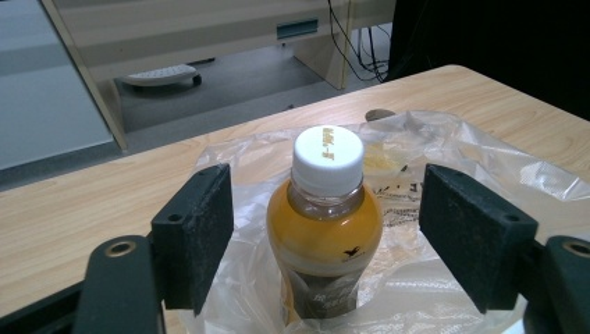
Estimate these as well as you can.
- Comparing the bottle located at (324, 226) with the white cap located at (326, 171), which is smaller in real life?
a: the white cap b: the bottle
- a
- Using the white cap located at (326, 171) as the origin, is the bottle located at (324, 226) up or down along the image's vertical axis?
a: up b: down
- b
